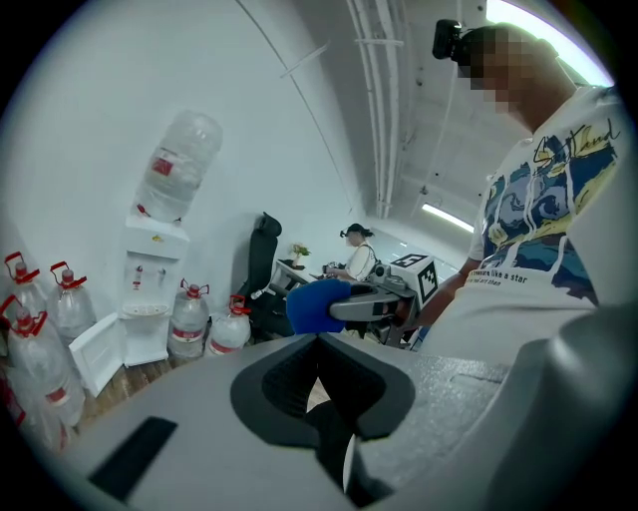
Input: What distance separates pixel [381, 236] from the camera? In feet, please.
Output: 13.2ft
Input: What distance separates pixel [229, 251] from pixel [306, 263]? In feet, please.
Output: 3.5ft
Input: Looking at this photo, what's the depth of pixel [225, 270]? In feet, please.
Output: 3.8ft
